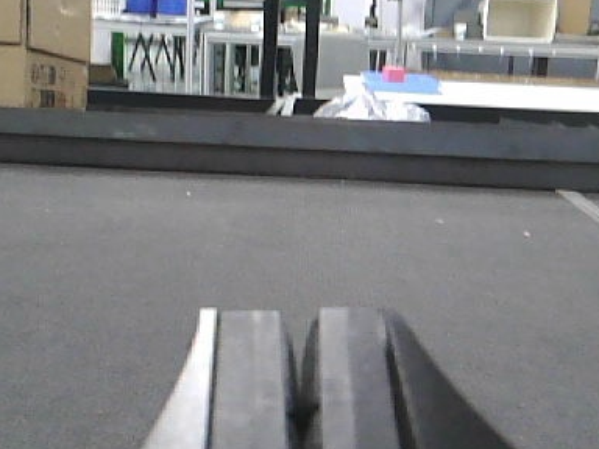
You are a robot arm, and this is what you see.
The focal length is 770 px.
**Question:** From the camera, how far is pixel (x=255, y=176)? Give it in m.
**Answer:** From where the picture was taken, pixel (x=255, y=176) is about 1.009m away.

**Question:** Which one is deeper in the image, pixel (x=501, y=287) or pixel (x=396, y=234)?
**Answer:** Of pixel (x=396, y=234) and pixel (x=501, y=287), the camera is farther from pixel (x=396, y=234).

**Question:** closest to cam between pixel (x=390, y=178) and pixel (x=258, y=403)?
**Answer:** Pixel (x=390, y=178) and pixel (x=258, y=403) differ in depth, and the closer of them is pixel (x=258, y=403).

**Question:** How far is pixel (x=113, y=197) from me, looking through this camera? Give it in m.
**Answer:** The camera is separated from pixel (x=113, y=197) by 0.891m.

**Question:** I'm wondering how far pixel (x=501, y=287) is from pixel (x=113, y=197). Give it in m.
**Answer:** Measured in 3D, the distance from pixel (x=113, y=197) to pixel (x=501, y=287) is 0.452m.

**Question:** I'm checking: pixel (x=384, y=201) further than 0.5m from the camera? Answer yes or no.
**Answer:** yes

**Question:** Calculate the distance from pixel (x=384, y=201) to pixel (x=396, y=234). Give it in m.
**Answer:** The direct distance between pixel (x=384, y=201) and pixel (x=396, y=234) works out to 0.116m.

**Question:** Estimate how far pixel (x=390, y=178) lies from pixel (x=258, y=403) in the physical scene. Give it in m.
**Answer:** The estimated distance from pixel (x=390, y=178) to pixel (x=258, y=403) is 0.929m.

